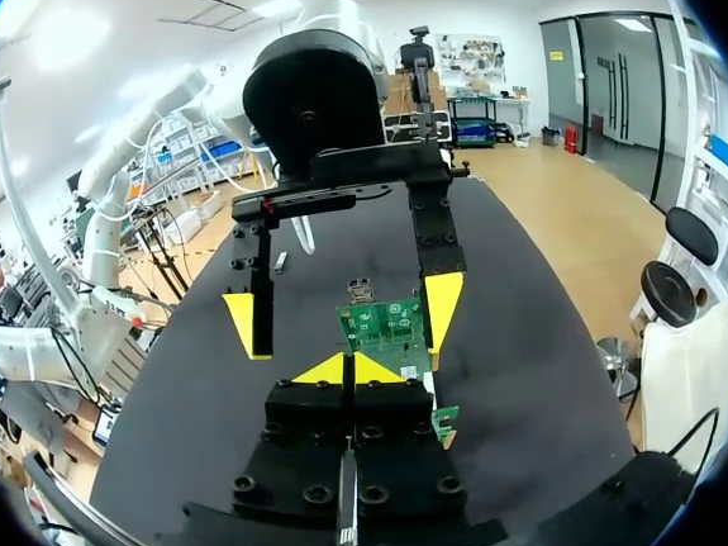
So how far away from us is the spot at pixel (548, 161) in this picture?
About 262 centimeters
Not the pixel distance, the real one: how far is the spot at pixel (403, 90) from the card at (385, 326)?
About 326 centimeters
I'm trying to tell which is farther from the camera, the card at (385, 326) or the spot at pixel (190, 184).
The spot at pixel (190, 184)
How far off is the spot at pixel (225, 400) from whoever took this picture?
About 28 centimeters
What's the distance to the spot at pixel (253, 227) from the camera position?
About 16 centimeters
